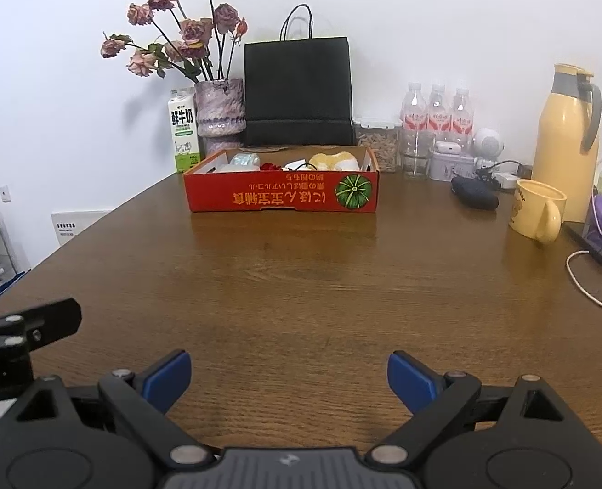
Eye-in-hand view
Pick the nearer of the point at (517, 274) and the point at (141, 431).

the point at (141, 431)

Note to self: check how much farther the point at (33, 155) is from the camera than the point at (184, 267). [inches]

Close to 25.9 inches.

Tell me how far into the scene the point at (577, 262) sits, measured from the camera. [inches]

I'd estimate 15.3 inches.

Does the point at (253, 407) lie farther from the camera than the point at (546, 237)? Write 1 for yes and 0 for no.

0

